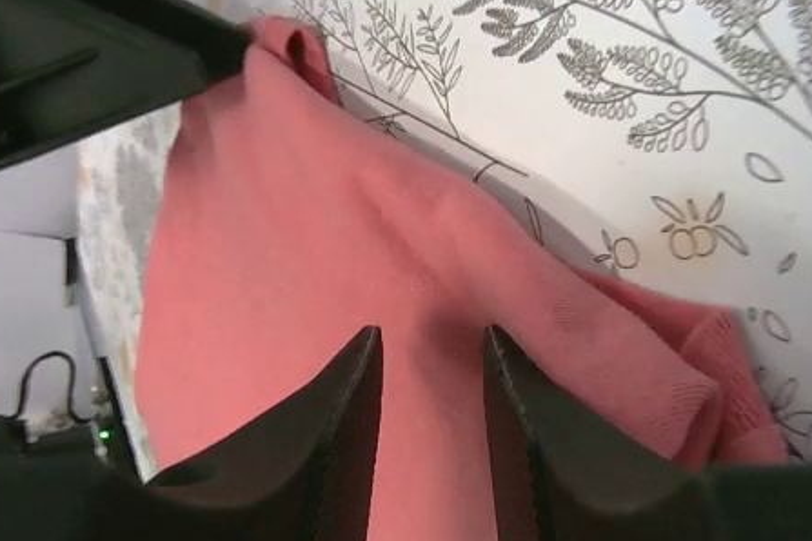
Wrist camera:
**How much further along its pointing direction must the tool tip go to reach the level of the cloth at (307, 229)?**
Around 61 millimetres.

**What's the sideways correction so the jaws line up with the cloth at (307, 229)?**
Left: 39 millimetres.

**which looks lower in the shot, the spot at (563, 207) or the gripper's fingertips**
The gripper's fingertips.

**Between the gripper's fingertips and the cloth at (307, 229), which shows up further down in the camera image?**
The gripper's fingertips.

